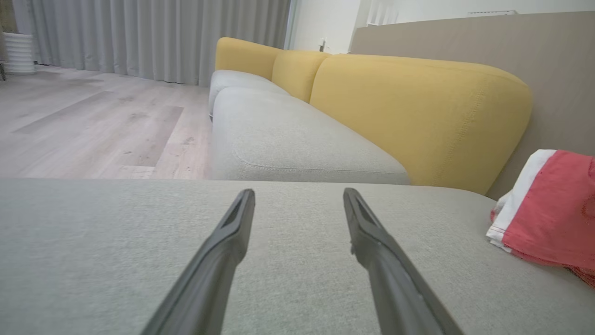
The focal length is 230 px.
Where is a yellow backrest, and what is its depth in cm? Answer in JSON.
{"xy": [418, 116], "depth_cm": 74.3}
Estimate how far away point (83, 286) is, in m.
0.16
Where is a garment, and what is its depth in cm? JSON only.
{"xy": [548, 210], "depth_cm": 27.7}
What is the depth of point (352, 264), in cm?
22.7
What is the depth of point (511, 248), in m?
0.30
